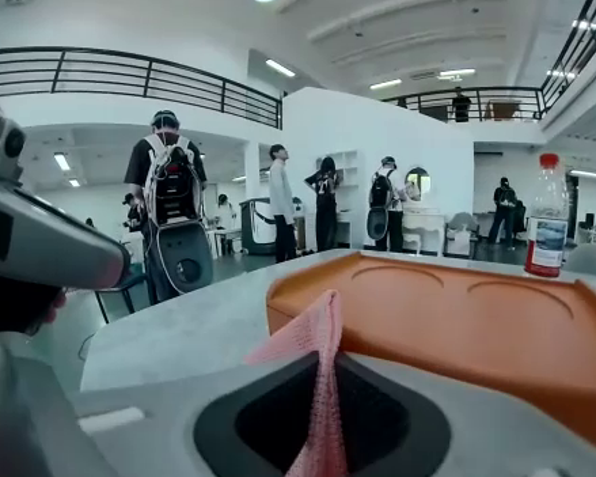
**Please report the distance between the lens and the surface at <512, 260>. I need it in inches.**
87.2in

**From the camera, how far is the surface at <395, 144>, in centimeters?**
303.7cm

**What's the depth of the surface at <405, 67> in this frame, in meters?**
4.028m

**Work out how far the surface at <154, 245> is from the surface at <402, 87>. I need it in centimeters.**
614.8cm

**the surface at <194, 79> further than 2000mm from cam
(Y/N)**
Y

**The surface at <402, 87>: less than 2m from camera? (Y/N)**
N

